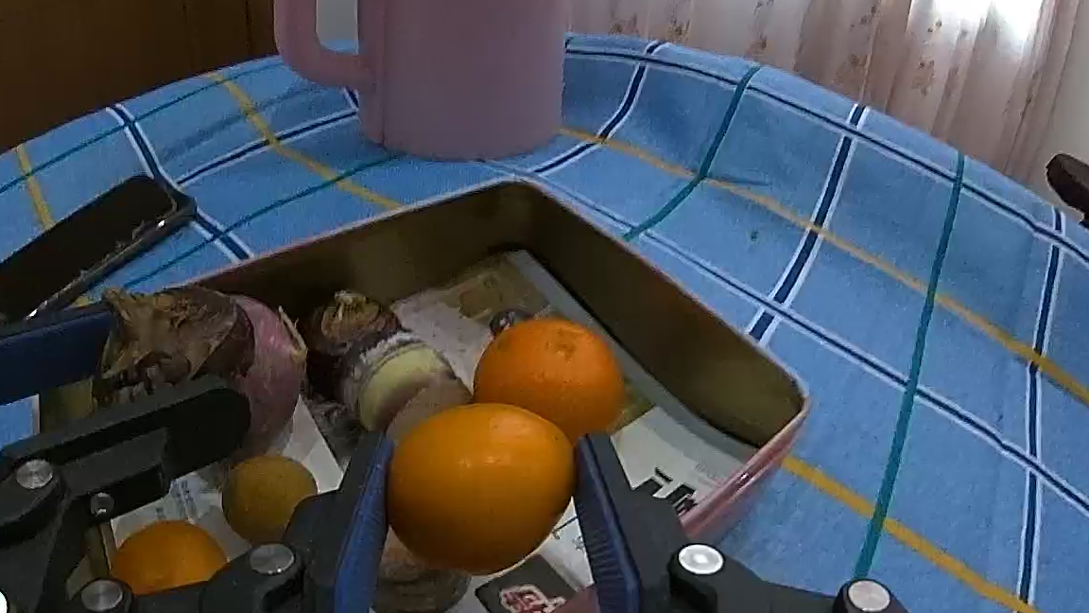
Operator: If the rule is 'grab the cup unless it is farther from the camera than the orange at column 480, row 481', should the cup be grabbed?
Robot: no
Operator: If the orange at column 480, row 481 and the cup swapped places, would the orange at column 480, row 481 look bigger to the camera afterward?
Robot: no
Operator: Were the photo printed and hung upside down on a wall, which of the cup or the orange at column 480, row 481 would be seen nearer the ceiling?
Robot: the orange
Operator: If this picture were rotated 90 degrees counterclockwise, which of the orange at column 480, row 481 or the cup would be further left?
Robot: the cup
